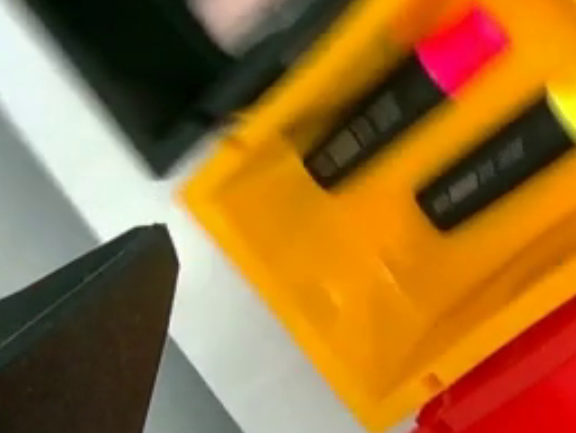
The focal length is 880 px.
**Question:** Measure the width of the pink cap @ column 454, row 52 from the image. Tell me briefly.
**Answer:** roughly 2.1 cm

**Question:** Give me a length estimate for the pink cap @ column 454, row 52. Tell me briefly.
**Answer:** About 3.4 cm.

**Question:** Estimate the real-world distance between the yellow bin @ column 394, row 302 and the pink cap @ column 454, row 52. Tell me briefly.
**Answer:** About 11.2 cm, straight-line.

